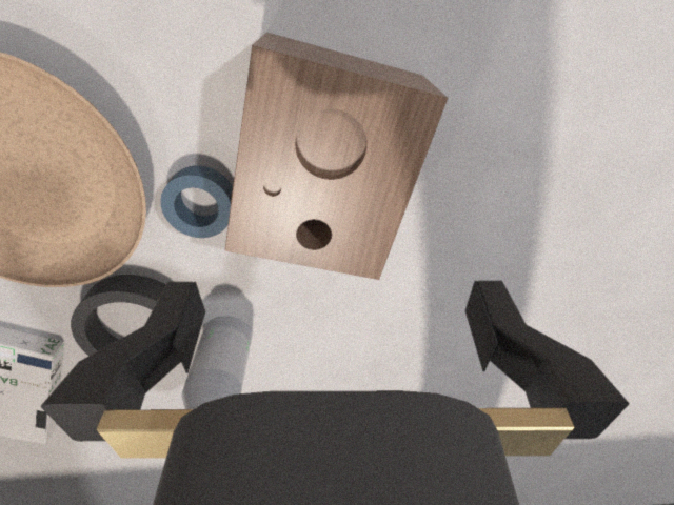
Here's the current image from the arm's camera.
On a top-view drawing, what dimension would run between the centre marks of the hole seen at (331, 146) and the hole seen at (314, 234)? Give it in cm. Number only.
5.8
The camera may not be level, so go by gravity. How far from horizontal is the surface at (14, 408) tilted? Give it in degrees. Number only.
0
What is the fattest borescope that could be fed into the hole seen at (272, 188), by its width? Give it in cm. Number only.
1.1
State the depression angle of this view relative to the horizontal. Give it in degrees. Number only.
57
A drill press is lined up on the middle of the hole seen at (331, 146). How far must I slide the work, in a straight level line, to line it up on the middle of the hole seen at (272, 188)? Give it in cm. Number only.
4.3
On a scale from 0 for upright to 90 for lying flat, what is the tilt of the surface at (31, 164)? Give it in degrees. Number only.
90
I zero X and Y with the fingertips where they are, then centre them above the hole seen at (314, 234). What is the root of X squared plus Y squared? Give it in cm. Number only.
4.0
